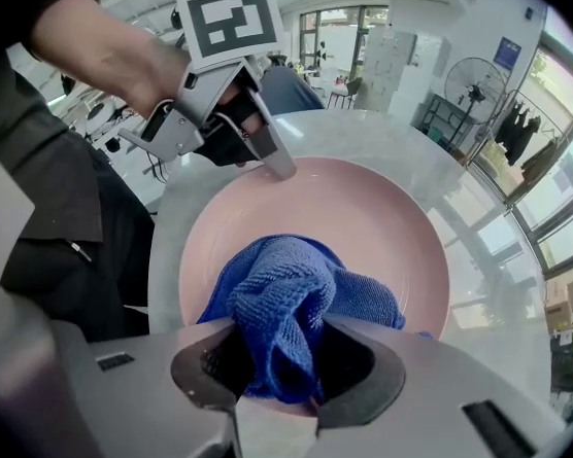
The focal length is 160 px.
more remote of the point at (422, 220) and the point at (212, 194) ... point at (212, 194)
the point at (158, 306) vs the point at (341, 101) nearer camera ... point at (158, 306)
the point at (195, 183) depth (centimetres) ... 21.8
